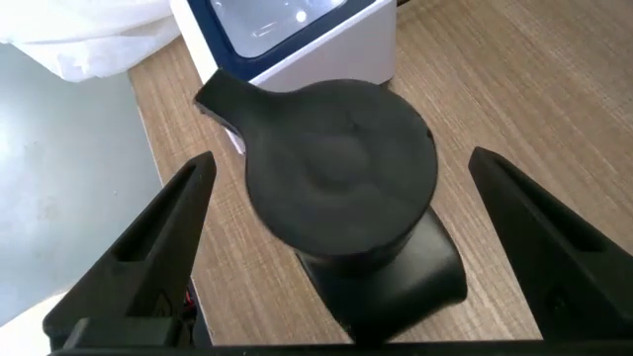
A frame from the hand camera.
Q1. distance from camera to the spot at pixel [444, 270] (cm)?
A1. Estimated at 7.4 cm.

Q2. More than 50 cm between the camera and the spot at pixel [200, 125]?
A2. No.

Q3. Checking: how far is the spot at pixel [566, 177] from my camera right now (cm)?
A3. Estimated at 18.0 cm.

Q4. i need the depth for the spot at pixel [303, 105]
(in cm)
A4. 6.1 cm, roughly.

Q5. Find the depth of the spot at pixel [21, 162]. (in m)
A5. Close to 1.169 m.

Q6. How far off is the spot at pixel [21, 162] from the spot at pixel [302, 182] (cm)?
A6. 155.0 cm

